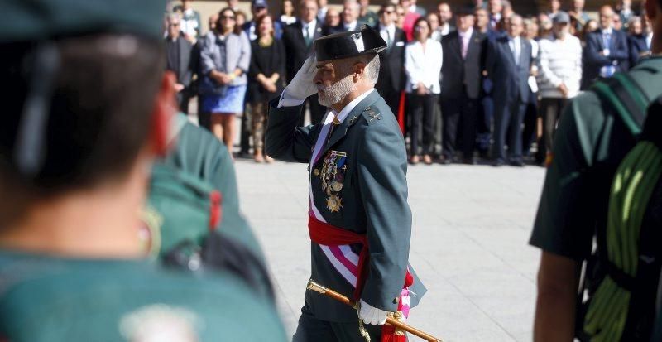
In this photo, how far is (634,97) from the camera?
2283 millimetres

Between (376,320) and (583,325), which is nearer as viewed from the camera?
(583,325)

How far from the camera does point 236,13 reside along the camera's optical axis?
13156 millimetres

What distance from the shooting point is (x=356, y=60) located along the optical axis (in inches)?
175

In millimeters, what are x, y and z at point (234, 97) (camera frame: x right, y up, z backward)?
(-1120, 856, -13023)

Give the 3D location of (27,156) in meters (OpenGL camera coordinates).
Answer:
(-0.31, 0.01, -1.13)

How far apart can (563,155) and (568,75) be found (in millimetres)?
11735

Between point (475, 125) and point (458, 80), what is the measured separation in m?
0.66

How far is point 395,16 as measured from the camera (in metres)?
13.6

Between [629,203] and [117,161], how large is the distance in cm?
127

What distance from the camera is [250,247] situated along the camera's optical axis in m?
1.60

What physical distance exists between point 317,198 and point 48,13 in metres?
3.14

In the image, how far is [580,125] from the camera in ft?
7.52

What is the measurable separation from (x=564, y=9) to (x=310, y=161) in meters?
17.7

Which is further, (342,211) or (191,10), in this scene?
(191,10)

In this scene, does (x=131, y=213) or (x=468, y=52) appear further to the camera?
(x=468, y=52)

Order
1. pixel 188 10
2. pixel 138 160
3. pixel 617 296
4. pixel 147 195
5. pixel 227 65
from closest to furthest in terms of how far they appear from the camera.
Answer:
pixel 138 160
pixel 147 195
pixel 617 296
pixel 227 65
pixel 188 10

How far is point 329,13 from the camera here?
1361 centimetres

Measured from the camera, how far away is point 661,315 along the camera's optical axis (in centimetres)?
205

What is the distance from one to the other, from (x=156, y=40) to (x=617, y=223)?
1.25m

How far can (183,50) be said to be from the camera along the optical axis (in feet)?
43.9

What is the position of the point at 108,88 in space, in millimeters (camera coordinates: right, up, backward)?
(-231, 86, -1163)

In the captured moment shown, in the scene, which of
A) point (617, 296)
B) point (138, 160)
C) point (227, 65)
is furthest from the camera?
point (227, 65)
